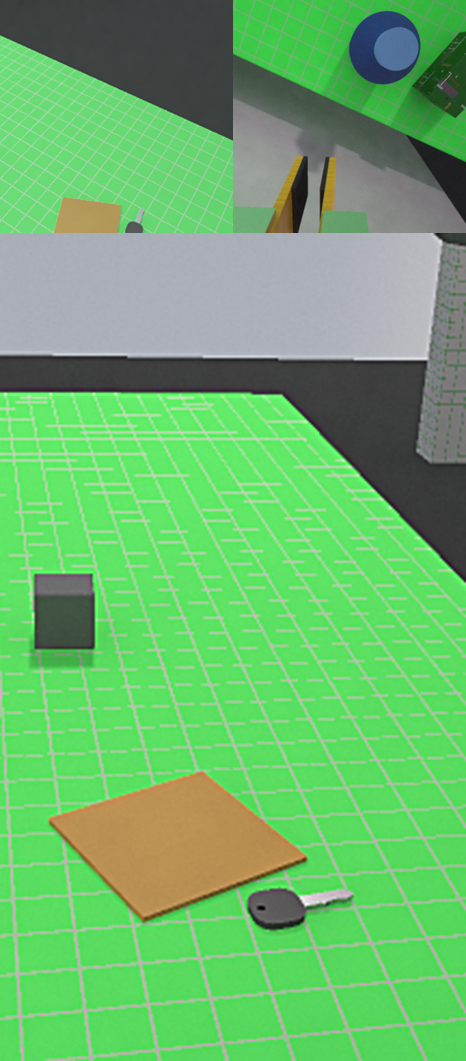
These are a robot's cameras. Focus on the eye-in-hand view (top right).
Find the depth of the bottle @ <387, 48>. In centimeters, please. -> It's 16.4 centimeters away.
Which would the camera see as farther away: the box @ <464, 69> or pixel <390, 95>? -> That's pixel <390, 95>.
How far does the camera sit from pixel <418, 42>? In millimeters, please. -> It's 214 millimeters away.
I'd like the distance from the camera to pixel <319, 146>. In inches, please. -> Pixel <319, 146> sits about 17.1 inches away.
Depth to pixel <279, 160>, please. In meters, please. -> The depth is 0.330 meters.
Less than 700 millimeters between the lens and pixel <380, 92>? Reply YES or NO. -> YES.
